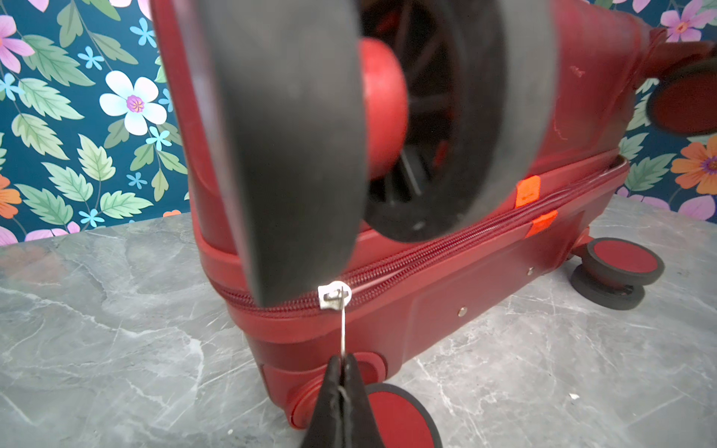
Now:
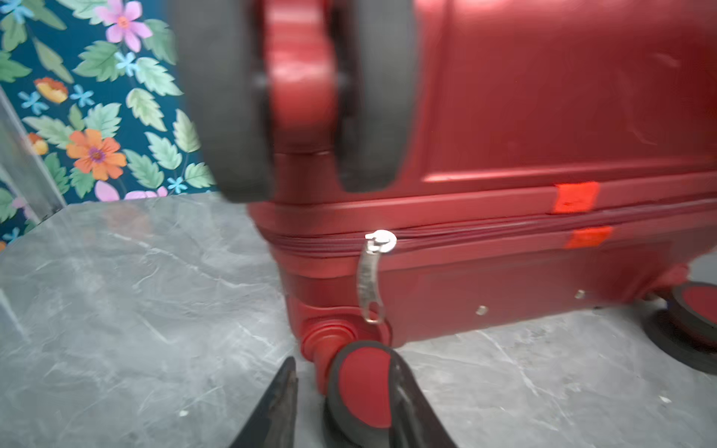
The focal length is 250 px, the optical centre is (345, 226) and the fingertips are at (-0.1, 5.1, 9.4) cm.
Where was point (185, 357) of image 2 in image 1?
[52, 440]
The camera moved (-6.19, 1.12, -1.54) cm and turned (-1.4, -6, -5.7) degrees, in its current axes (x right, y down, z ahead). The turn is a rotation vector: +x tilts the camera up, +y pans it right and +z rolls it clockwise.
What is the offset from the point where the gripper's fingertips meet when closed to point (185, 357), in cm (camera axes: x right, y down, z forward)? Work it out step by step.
Match in image 1: (52, 440)
Lens distortion: small
With the camera's turn undone = (52, 440) rotated by (1.4, 6, 5.7) degrees = (96, 383)
Disparity in x = 96 - 185 = -89 px
Pixels from centre = 96 - 345 = -249 px
Depth = (focal length * move right - pixels from centre * move ahead) / disparity = (250 * (-6.19) - (-249) * (-1.54)) / (-89) = (-1547.5 - 383.46) / (-89) = -1930.96 / (-89) = 21.7 cm
Right of the camera ≈ -14.0 cm
Down from the camera ≈ 10.7 cm
From the fingertips = (right, down, depth) - fingertips = (-14.0, 10.7, 21.7) - (-0.1, 5.1, 9.4) = (-13.9, 5.6, 12.3) cm
Between the fingers? no
